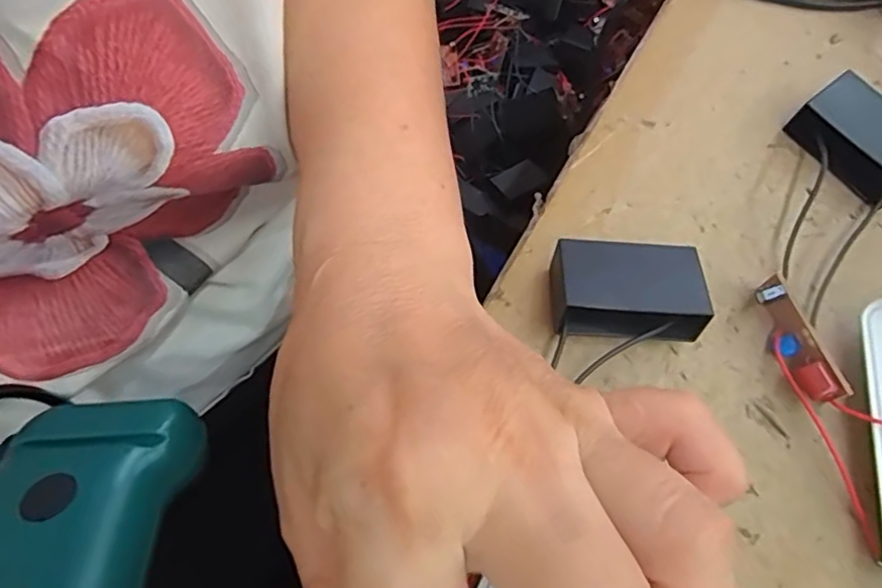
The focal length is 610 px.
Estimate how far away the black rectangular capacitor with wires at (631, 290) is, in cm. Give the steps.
Opposite edges: (549, 286), (710, 295)
Real span ≈ 5.5 cm
Span in the image = √((710 − 549)² + (295 − 286)²) = 161 px
Distance from the camera = focal length × real span / span in the image = 610 × 5.5 / 161 = 20.8 cm
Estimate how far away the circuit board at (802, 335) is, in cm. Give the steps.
Opposite edges: (759, 285), (834, 400)
Real span ≈ 4.7 cm
Span in the image = √((834 − 759)² + (400 − 285)²) = 137 px
Distance from the camera = focal length × real span / span in the image = 610 × 4.7 / 137 = 20.9 cm
